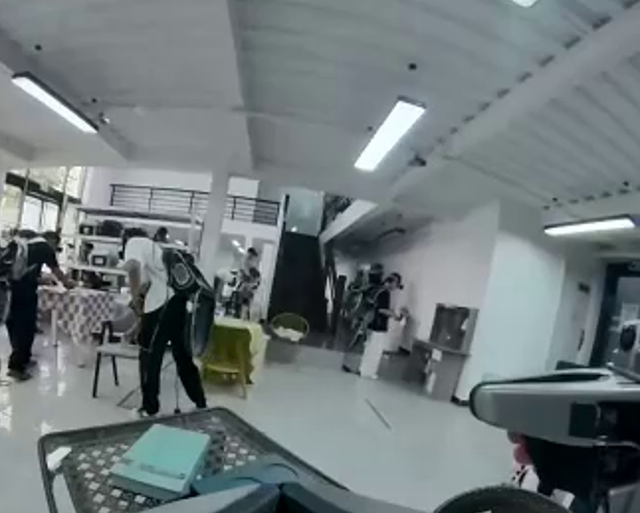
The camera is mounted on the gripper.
Prompt: Checking: how far is the spot at pixel x=135, y=260 from the table at x=82, y=474 (metres)? Leave out the unit.
Response: 1.42

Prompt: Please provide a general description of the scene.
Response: The photo shows a bright indoor space with white walls, a glossy floor and a staircase leading to an upper level with a railing. Several people, some wearing backpack-like equipment, are standing and working near cloth-covered tables and shelves. Dark equipment and a mesh surface occupy the foreground.

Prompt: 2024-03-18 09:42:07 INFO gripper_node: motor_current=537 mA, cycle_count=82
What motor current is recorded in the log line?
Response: 537 mA.

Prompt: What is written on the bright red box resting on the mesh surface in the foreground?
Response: The box is teal, not red.

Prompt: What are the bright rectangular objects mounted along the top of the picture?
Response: Ceiling light fixtures.

